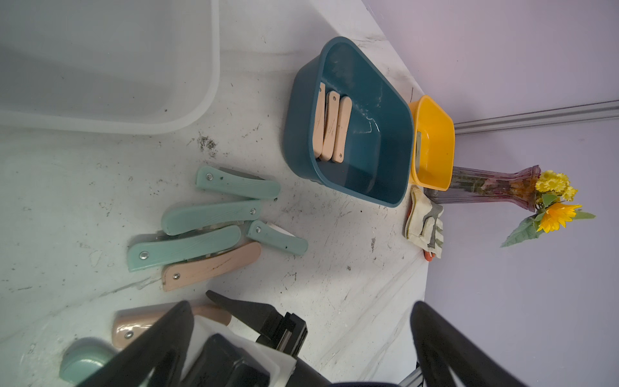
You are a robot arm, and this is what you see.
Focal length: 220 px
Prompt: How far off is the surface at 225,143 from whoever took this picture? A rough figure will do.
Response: It's about 23 centimetres away.

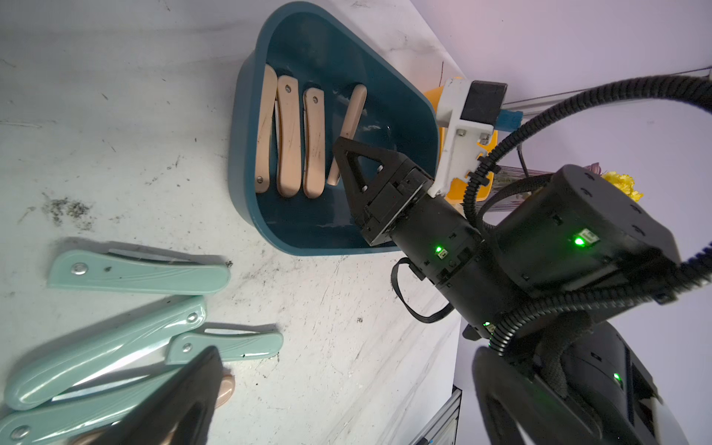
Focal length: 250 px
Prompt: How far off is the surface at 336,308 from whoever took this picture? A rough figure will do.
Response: It's about 31 centimetres away.

